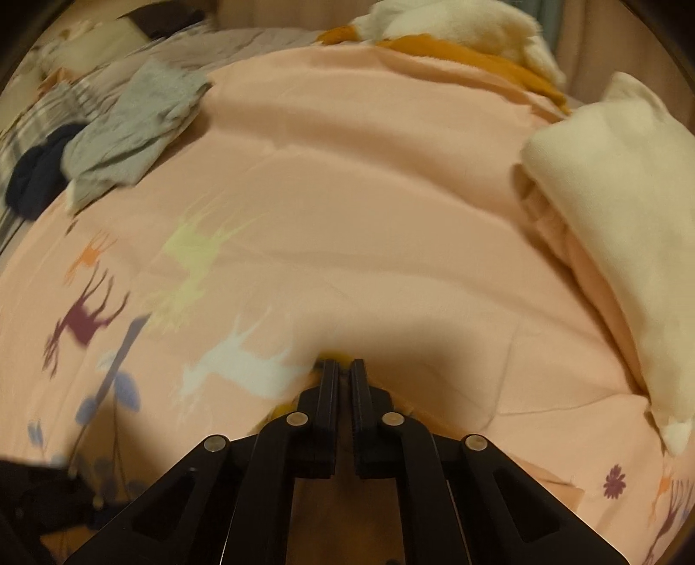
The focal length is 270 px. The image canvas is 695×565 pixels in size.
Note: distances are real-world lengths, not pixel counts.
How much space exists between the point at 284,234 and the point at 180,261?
85 millimetres

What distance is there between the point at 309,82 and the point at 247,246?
0.711 ft

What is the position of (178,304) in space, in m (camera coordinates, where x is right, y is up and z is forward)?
(-0.116, -0.013, 0.157)

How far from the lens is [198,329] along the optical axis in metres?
0.148

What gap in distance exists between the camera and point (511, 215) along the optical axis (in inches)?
7.77

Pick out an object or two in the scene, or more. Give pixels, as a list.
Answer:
- grey garment [130, 130]

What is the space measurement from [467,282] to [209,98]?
389 millimetres

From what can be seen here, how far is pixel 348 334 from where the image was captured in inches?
5.77

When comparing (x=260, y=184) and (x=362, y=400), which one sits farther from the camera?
(x=260, y=184)

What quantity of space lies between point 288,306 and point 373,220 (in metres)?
0.094

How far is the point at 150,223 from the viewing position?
0.210 meters

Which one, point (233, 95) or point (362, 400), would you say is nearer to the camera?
point (362, 400)

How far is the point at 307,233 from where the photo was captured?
0.631 ft

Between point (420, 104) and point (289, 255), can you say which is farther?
point (420, 104)

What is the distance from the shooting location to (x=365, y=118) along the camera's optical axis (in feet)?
0.730

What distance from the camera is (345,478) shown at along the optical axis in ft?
0.322

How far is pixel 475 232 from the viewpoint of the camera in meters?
0.196

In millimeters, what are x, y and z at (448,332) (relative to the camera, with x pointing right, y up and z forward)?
(59, -29, 146)
